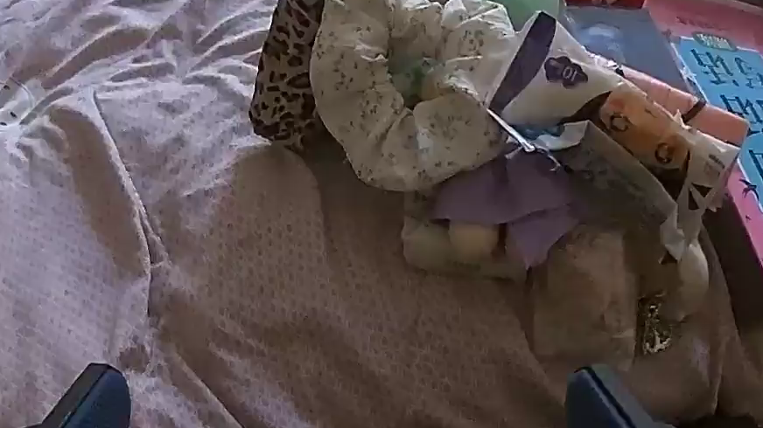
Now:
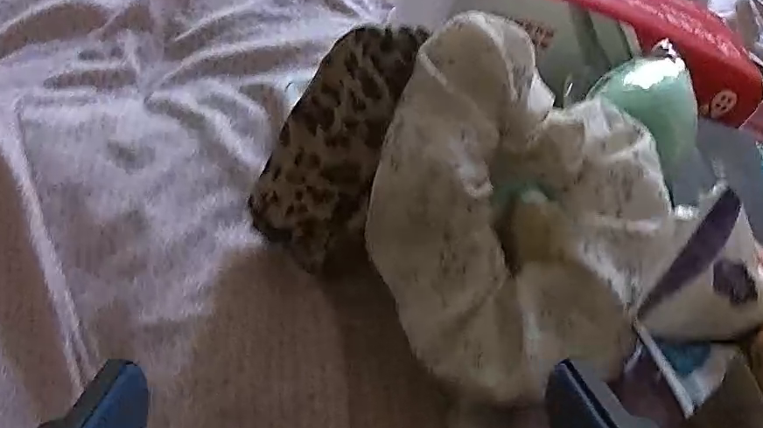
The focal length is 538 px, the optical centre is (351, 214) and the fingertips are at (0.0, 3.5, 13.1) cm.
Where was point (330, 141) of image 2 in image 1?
[289, 62]
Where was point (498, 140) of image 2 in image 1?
[387, 32]
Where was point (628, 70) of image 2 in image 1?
out of view
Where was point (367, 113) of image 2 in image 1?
[305, 37]
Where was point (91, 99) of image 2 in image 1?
[144, 83]
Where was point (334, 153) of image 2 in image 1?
[294, 68]
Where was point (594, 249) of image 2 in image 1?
[456, 76]
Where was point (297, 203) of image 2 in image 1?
[277, 104]
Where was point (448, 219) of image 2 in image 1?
[358, 80]
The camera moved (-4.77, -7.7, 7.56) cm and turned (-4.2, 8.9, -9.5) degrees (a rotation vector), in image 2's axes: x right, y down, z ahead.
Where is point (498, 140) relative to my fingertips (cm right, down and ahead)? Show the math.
Match in image 1: (387, 32)
Lens distortion: small
With the camera's turn undone = (387, 32) rotated by (4.2, -8.9, 9.5) degrees = (337, -11)
Disparity in x = 337 − 498 = -161 px
Pixels from centre = 337 − 351 = -14 px
Depth = (focal length × move right − pixels from centre × move ahead) / disparity = (538 × (-4.77) − (-14) × 7.56) / (-161) = (-2566.26 − (-105.84)) / (-161) = -2460.42 / (-161) = 15.3 cm
Right of the camera ≈ 4.3 cm
Down from the camera ≈ -2.2 cm
Offset = (right, down, depth) − fingertips = (4.3, -2.2, 15.3) − (0.0, 3.5, 13.1) = (4.3, -5.7, 2.2) cm
If I closed now, would that point be between the fingertips? no
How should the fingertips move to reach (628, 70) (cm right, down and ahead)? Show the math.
Match in image 1: out of view, so can't triangulate
Estimated depth ≈ 17.7 cm
Right of the camera ≈ 10.4 cm
Down from the camera ≈ -5.4 cm
Offset = (right, down, depth) − fingertips = (10.4, -5.4, 17.7) − (0.0, 3.5, 13.1) = (10.4, -8.9, 4.6) cm
If I closed now, would that point be between the fingertips? no
